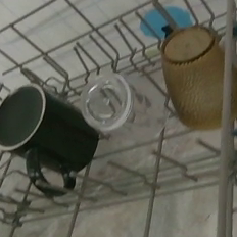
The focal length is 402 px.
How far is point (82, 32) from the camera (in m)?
0.668
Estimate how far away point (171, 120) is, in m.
0.477
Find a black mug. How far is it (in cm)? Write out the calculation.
Position in the image: (47, 131)
Endpoints: (0, 104), (84, 168)
Apparent span = √((84 − 0)² + (168 − 104)²) = 106 px
Actual span ≈ 12.2 cm
Distance from the camera = focal length × actual span ÷ apparent span = 402 × 12.2 ÷ 106 = 46.3 cm
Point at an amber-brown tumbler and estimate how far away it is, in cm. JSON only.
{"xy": [200, 78], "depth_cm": 33.9}
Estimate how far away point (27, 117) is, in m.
0.433
